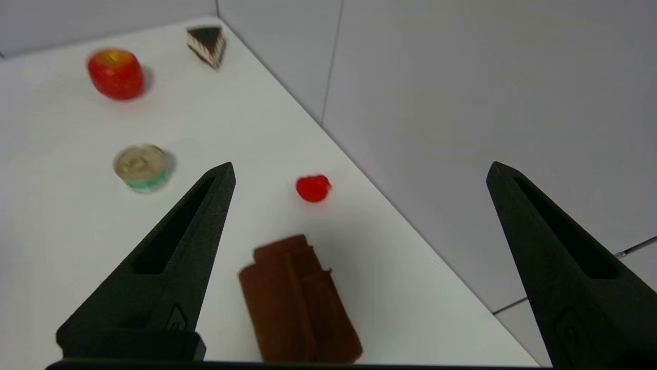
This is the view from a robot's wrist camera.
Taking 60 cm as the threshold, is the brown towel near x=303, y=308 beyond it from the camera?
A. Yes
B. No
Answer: B
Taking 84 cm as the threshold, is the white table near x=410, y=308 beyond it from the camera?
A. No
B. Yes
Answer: A
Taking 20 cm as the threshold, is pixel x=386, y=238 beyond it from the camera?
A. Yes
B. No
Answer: A
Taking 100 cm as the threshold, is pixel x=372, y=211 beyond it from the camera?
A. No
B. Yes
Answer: A
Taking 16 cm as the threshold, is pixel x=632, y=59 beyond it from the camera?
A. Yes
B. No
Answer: A
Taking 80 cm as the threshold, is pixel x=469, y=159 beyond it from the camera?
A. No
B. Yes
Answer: A
